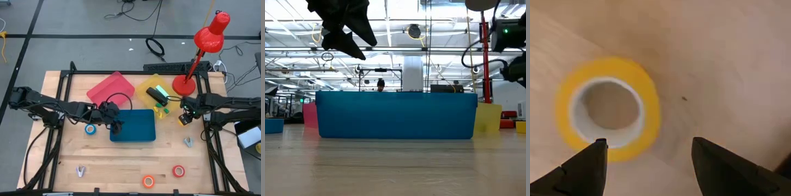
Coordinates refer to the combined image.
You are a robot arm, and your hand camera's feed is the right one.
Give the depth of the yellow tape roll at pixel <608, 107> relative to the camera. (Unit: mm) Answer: The distance from the camera to the yellow tape roll at pixel <608, 107> is 149 mm.
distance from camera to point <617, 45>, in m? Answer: In this image, the depth of point <617, 45> is roughly 0.140 m.
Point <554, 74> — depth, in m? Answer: From where the picture was taken, point <554, 74> is about 0.142 m away.
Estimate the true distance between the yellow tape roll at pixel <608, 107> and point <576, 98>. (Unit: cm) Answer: The distance of the yellow tape roll at pixel <608, 107> from point <576, 98> is about 3.0 cm.
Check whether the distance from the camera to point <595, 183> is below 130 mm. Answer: Yes
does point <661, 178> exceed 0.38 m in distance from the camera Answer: No
